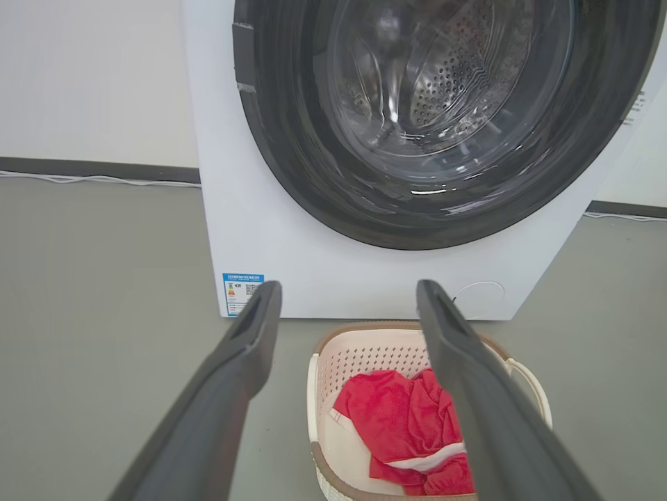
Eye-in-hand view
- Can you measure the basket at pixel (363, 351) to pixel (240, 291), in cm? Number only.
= 24.3
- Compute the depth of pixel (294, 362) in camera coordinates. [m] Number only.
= 0.630
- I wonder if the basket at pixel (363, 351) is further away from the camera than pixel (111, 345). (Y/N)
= N.
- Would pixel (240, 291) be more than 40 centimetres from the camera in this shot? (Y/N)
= Y.
